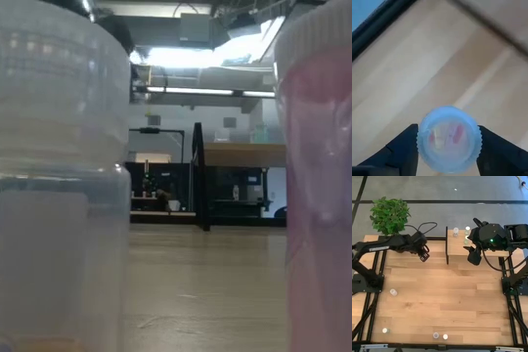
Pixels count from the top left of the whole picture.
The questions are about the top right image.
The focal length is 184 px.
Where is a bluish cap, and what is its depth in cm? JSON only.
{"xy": [447, 139], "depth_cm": 8.9}
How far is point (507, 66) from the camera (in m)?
0.250
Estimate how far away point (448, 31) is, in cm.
26.2
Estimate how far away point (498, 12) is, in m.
0.266
